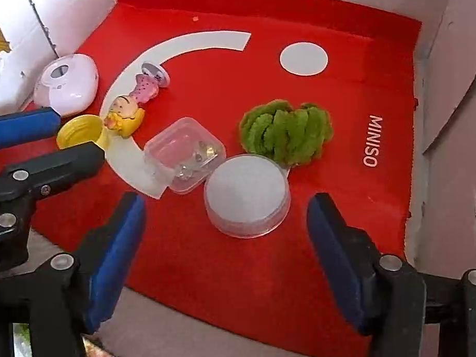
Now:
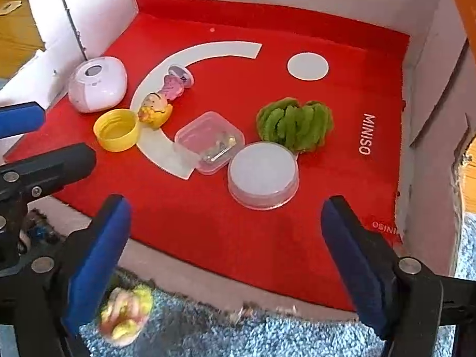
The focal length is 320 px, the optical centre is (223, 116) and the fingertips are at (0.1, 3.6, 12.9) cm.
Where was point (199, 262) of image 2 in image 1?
[170, 301]
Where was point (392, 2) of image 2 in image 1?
out of view
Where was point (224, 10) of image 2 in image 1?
out of view
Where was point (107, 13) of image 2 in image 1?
[80, 6]
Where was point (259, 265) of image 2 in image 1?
[239, 306]
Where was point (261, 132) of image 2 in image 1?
[245, 142]
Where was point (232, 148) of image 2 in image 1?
[211, 162]
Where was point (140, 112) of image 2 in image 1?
[106, 119]
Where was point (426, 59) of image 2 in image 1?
[442, 49]
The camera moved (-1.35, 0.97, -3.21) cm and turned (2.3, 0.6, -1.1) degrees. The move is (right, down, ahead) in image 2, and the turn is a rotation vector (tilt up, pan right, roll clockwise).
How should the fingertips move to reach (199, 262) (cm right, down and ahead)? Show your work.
Match in image 1: (170, 301)
Lens distortion: too large to triangulate
Estimated depth ≈ 14.7 cm
Right of the camera ≈ -1.2 cm
Down from the camera ≈ 7.2 cm
Offset = (right, down, depth) - fingertips = (-1.2, 7.2, 14.7) - (0.1, 3.6, 12.9) = (-1.3, 3.6, 1.8) cm
Between the fingers? no
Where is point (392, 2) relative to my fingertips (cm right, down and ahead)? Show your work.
Match in image 1: out of view, so can't triangulate
Estimated depth ≈ 20.4 cm
Right of the camera ≈ 12.6 cm
Down from the camera ≈ -8.5 cm
Offset = (right, down, depth) - fingertips = (12.6, -8.5, 20.4) - (0.1, 3.6, 12.9) = (12.5, -12.1, 7.5) cm
Between the fingers? no
